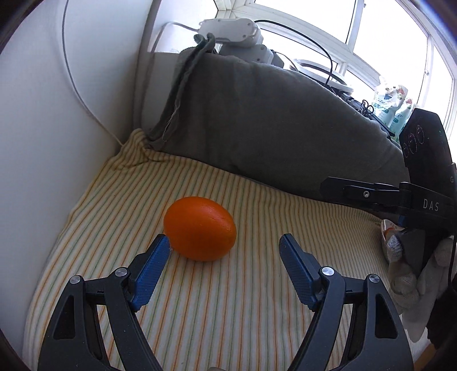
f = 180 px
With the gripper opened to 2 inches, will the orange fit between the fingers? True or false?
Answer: False
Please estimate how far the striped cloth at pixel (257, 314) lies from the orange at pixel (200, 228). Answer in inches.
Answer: 4.2 inches
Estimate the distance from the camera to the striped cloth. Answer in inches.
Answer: 5.5 inches
